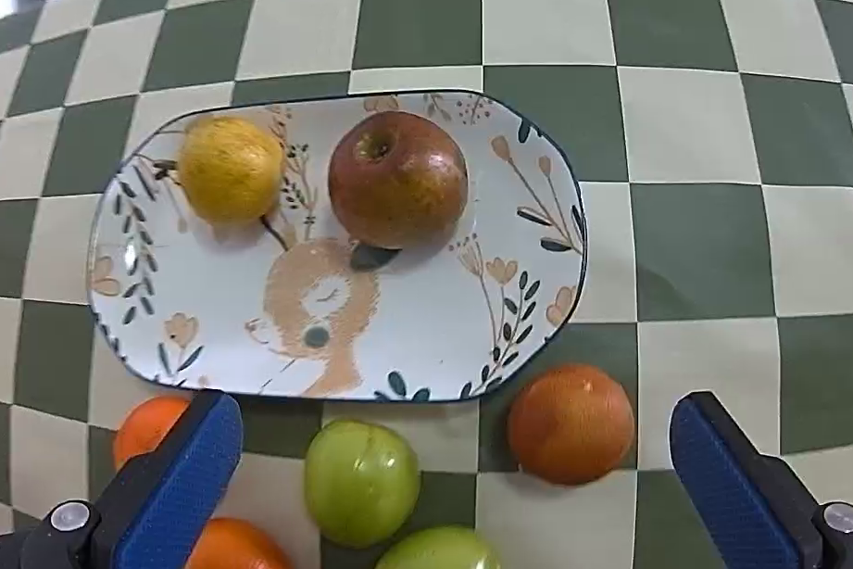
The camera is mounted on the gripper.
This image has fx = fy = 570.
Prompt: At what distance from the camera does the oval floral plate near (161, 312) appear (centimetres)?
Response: 29.4cm.

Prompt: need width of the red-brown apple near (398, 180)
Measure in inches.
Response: 2.5in.

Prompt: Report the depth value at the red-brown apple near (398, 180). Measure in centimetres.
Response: 24.2cm.

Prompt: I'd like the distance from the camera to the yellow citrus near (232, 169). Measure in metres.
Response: 0.259m.

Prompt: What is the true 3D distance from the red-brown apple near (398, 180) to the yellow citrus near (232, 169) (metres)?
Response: 0.085m.

